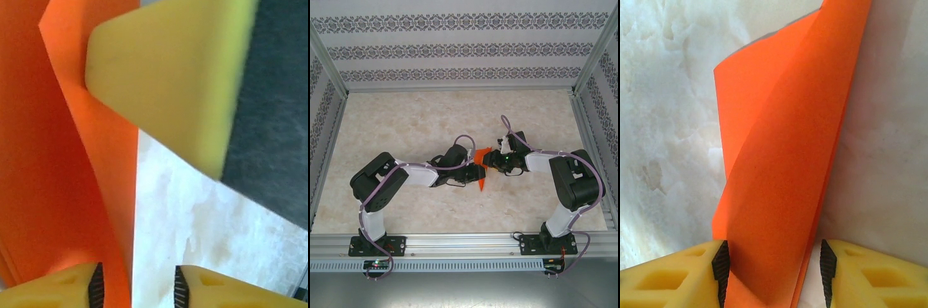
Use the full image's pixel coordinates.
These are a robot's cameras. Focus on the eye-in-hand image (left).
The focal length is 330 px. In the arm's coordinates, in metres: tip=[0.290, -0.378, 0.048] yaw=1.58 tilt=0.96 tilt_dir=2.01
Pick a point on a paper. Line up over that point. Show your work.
Paper: at (2, 108)
Where the gripper would land: (71, 254)
Error right in the picture ≈ -0.023 m
Error up in the picture ≈ 0.049 m
Picture right, in the arm's axes = (cos(yaw), sin(yaw)) = (cos(1.58), sin(1.58)) = (-0.009, 1.000)
Picture up, in the arm's axes = (-sin(yaw), cos(yaw)) = (-1.000, -0.009)
Move = error right × picture right + error up × picture up = -0.023 × (-0.009, 1.000) + 0.049 × (-1.000, -0.009) = (-0.049, -0.023) m
Goal = tip + move = (0.290, -0.378) + (-0.049, -0.023) = (0.241, -0.401) m
Length of the move = √((-0.049)² + (-0.023)²) = 0.054 m
Lined up before moving (within 0.02 m)? 0.054 ≥ 0.02, so no
